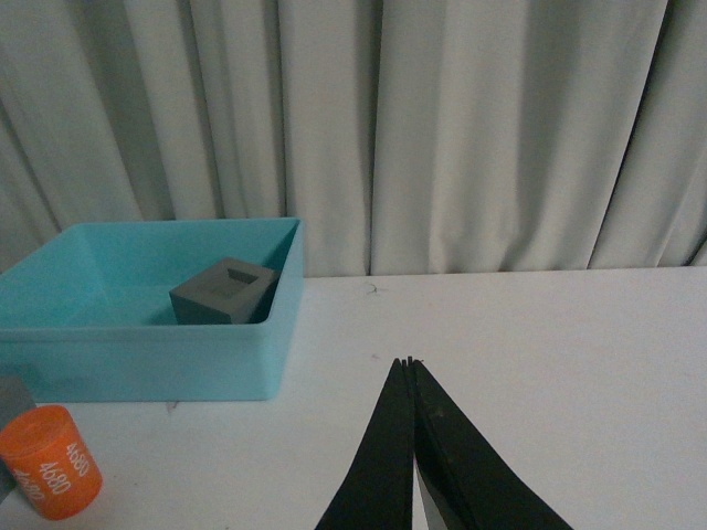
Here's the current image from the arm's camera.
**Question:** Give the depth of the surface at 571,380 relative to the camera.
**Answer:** 456 mm.

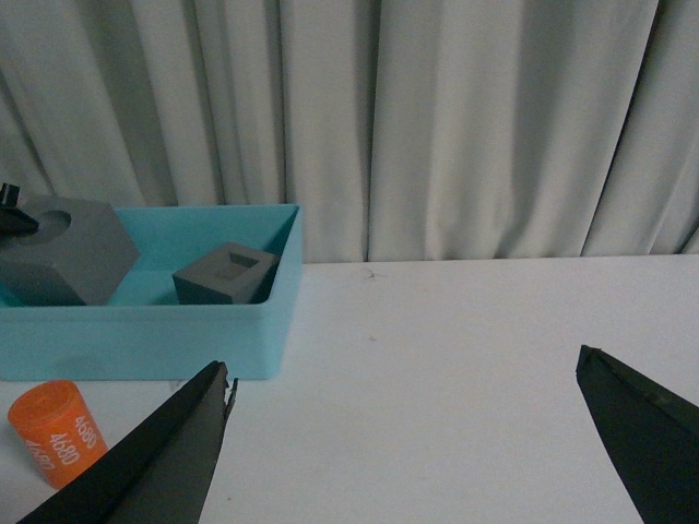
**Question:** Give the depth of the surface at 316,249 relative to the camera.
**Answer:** 640 mm.

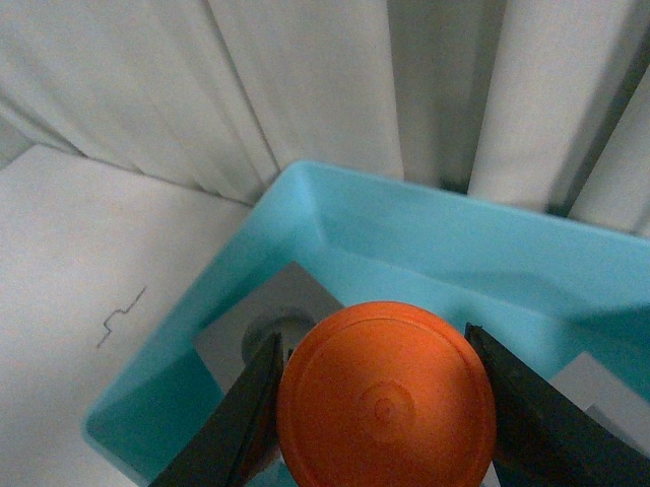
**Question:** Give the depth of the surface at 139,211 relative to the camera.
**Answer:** 471 mm.

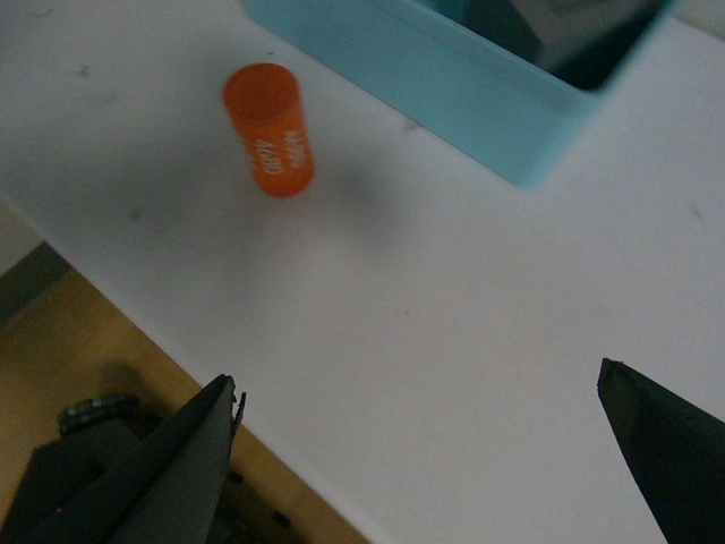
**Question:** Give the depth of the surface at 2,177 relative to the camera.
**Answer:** 351 mm.

